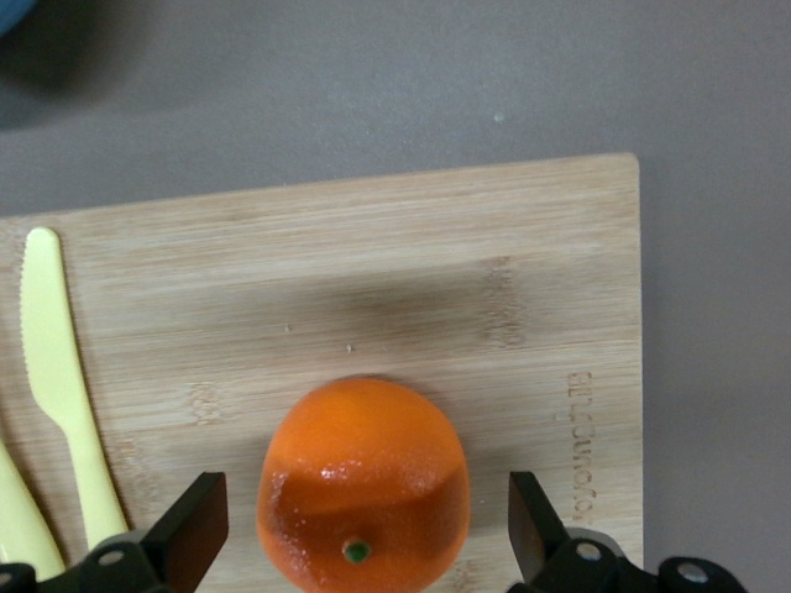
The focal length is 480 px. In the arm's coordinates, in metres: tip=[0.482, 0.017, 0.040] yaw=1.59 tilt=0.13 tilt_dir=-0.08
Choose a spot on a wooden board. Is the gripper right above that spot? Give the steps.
Wooden board: pixel (371, 284)
Going straight down, the gripper lands at: (369, 482)
Error right in the image ~ 0.000 m
Error up in the image ~ 0.063 m
Image right, in the arm's axes = (cos(yaw), sin(yaw)) = (cos(1.59), sin(1.59)) = (-0.019, 1.000)
Image up, in the arm's axes = (-sin(yaw), cos(yaw)) = (-1.000, -0.019)
Move = error right * image right + error up * image up = 0.000 * (-0.019, 1.000) + 0.063 * (-1.000, -0.019) = (-0.063, -0.001) m
New position = tip + move = (0.482, 0.017) + (-0.063, -0.001) = (0.419, 0.016) m
Length of the move = sqrt((-0.063)**2 + (-0.001)**2) = 0.063 m
Lined up (within 0.02 m)? 0.063 >= 0.02, so no
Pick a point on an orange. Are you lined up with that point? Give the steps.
Orange: pixel (363, 484)
Going straight down, the gripper lands at: (369, 482)
Error right in the image ~ 0.000 m
Error up in the image ~ 0.010 m
Image right, in the arm's axes = (cos(yaw), sin(yaw)) = (cos(1.59), sin(1.59)) = (-0.019, 1.000)
Image up, in the arm's axes = (-sin(yaw), cos(yaw)) = (-1.000, -0.019)
Move = error right * image right + error up * image up = 0.000 * (-0.019, 1.000) + 0.010 * (-1.000, -0.019) = (-0.010, 0.000) m
New position = tip + move = (0.482, 0.017) + (-0.010, 0.000) = (0.472, 0.017) m
Length of the move = sqrt((-0.010)**2 + 0.000**2) = 0.010 m
Lined up (within 0.02 m)? 0.010 < 0.02, so yes
